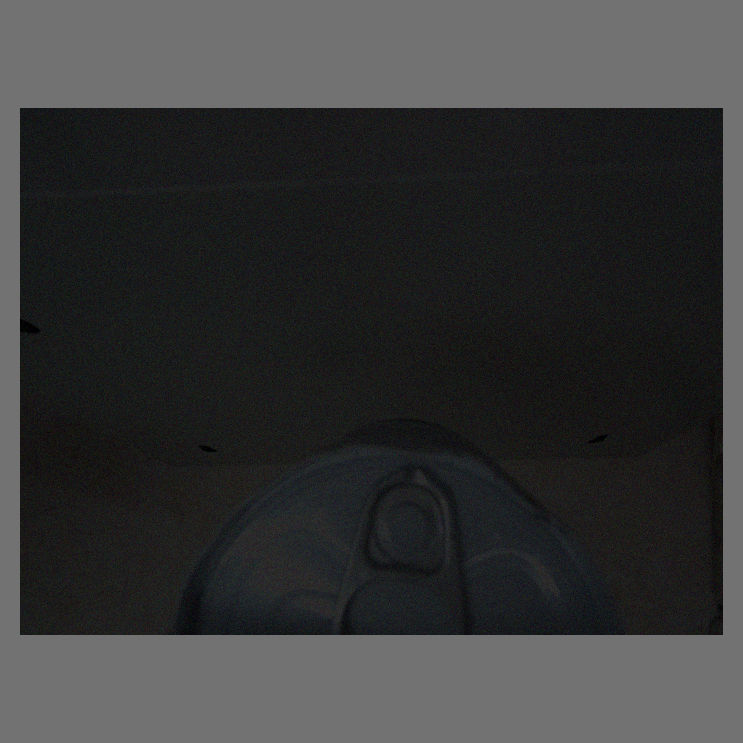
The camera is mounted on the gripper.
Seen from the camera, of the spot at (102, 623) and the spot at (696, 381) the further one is the spot at (102, 623).
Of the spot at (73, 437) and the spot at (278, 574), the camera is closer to the spot at (278, 574).
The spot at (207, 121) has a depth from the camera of 15.6 centimeters.
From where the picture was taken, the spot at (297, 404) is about 30.0 centimeters away.
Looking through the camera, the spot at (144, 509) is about 45.0 centimeters away.
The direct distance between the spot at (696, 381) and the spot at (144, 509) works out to 52.6 centimeters.
